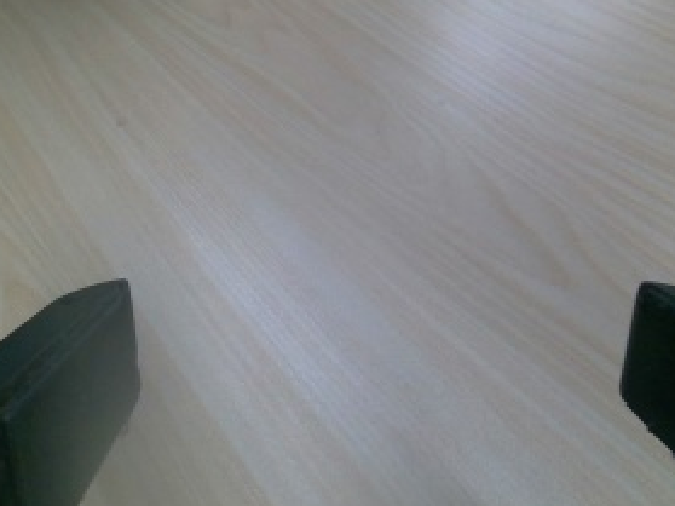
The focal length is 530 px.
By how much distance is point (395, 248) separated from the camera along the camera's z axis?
21.2 centimetres

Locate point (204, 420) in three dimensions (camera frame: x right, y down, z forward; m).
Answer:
(-0.045, 0.056, 0.175)

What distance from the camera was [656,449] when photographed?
0.532ft

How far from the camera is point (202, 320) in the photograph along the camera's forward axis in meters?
0.20

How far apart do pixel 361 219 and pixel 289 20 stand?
15.7 centimetres

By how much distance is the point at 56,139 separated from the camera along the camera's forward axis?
0.859ft

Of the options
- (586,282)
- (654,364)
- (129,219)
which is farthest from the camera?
(129,219)

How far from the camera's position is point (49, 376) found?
66mm

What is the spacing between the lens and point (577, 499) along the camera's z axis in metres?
0.15

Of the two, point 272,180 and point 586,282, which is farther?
point 272,180

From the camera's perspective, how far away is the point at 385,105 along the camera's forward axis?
263 millimetres

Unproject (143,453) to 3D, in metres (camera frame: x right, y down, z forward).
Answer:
(-0.063, 0.066, 0.169)

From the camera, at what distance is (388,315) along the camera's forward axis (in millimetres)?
194

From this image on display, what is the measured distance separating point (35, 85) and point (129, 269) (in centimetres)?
15.0

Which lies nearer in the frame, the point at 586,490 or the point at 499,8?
the point at 586,490

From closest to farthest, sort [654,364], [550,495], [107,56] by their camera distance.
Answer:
[654,364] < [550,495] < [107,56]

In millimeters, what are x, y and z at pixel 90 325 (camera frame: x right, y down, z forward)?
(-37, 11, 77)

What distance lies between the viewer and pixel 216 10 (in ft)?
1.06

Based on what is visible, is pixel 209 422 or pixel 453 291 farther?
pixel 453 291

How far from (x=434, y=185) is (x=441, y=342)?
75mm

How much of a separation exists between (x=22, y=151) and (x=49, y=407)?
0.24 m

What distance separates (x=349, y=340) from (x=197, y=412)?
0.191 ft

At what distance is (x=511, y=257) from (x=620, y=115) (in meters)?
0.10
